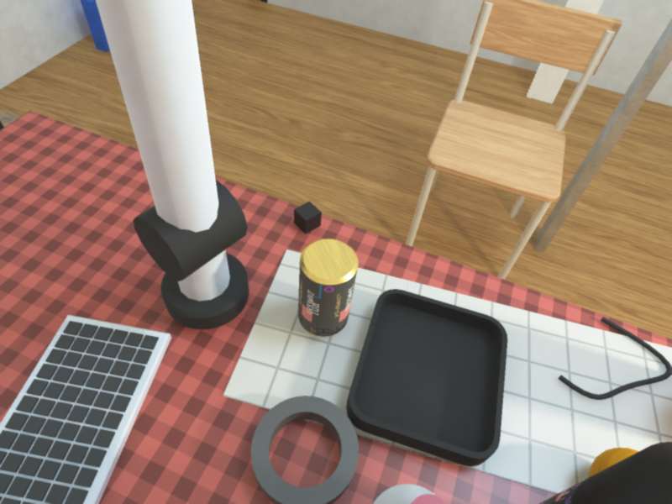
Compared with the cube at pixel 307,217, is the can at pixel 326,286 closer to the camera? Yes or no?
Yes
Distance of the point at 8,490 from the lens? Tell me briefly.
Roughly 448 mm.
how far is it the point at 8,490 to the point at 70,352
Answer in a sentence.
It's about 146 mm.
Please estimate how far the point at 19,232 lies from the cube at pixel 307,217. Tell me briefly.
About 412 mm apart.
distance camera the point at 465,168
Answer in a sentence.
It's about 1526 mm away.
